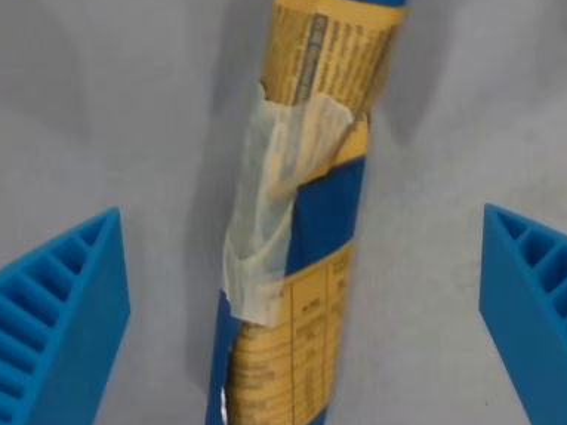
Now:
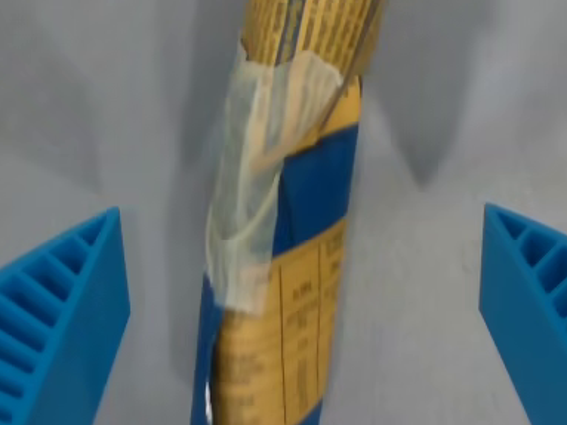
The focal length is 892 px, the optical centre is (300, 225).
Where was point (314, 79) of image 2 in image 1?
[327, 117]
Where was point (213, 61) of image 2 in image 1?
[234, 93]
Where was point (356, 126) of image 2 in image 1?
[363, 159]
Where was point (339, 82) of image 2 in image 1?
[350, 119]
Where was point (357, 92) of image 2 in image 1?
[365, 128]
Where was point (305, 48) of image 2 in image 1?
[320, 90]
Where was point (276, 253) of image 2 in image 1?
[288, 273]
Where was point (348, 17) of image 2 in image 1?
[360, 62]
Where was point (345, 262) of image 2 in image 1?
[350, 280]
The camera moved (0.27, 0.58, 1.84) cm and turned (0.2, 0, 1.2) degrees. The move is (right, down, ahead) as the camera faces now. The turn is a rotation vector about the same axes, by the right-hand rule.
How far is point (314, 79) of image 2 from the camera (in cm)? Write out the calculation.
In image 1: (327, 117)
Lens distortion: small
Without the rotation = (327, 117) rotated by (-0.2, 0, -1.2) degrees = (325, 120)
Parallax in y = 120 - 79 = 41 px
Pixels from centre = 120 - 225 = -105 px
Depth = (focal length * move down - pixels from centre * move ahead) / parallax = (892 * 0.58 - (-105) * 1.84) / 41 = (517.36 - (-193.2)) / 41 = 710.56 / 41 = 17.3 cm
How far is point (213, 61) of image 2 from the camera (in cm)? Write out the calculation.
In image 1: (234, 93)
Lens distortion: small
Without the rotation = (234, 93) rotated by (-0.2, 0, -1.2) degrees = (231, 98)
Parallax in y = 98 - 61 = 37 px
Pixels from centre = 98 - 225 = -127 px
Depth = (focal length * move down - pixels from centre * move ahead) / parallax = (892 * 0.58 - (-127) * 1.84) / 37 = (517.36 - (-233.68)) / 37 = 751.04 / 37 = 20.3 cm
